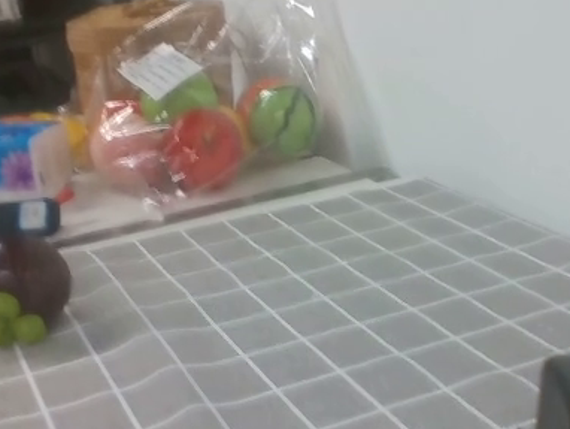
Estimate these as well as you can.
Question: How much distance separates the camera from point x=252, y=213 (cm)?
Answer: That's 84.4 centimetres.

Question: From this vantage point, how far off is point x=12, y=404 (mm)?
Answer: It's 514 millimetres away.

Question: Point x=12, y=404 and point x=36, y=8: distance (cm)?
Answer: The distance is about 150.0 centimetres.

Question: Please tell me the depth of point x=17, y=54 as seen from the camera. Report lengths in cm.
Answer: That's 218.5 centimetres.

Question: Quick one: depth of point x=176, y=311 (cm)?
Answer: I'd say 62.5 centimetres.

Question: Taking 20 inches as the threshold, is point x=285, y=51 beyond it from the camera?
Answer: yep

